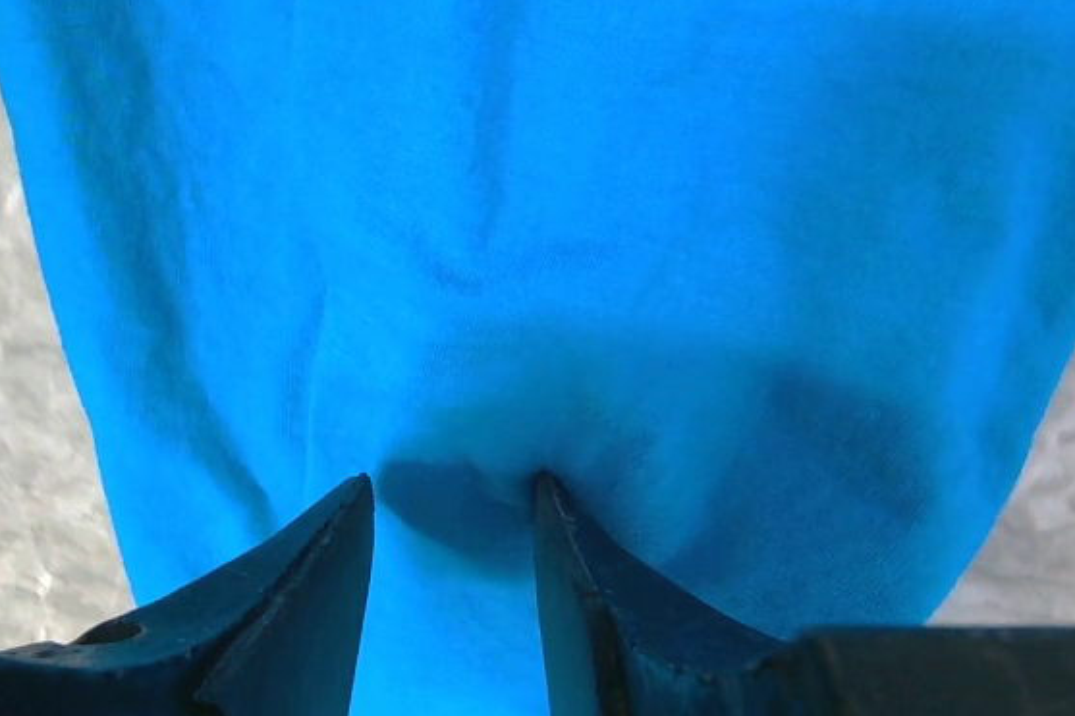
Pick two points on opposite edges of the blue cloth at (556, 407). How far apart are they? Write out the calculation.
Physical size ≈ 18.1 cm
Edge pixels: (85, 407), (1043, 407)
Apparent size = 1043 − 85 = 958 px
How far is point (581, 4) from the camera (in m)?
0.115
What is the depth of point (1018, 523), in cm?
12.7
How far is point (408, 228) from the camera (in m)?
0.137
